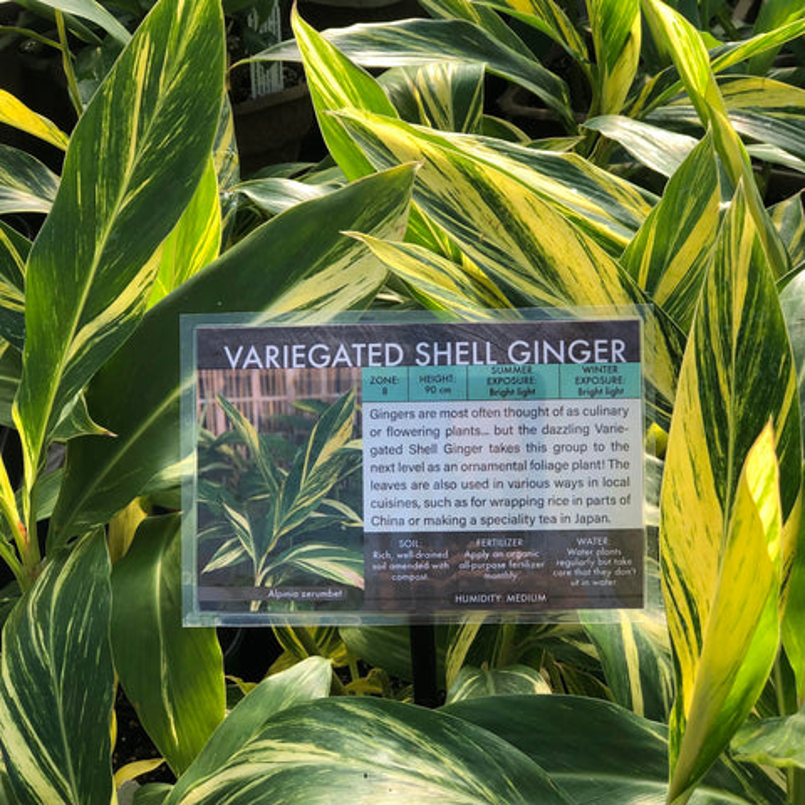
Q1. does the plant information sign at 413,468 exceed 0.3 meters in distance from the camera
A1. yep

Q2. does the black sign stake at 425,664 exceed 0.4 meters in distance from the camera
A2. yep

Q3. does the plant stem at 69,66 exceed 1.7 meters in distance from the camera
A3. nope

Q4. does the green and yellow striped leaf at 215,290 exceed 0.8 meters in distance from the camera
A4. nope

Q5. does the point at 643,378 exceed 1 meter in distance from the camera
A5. nope

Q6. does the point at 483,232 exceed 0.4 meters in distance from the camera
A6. yep

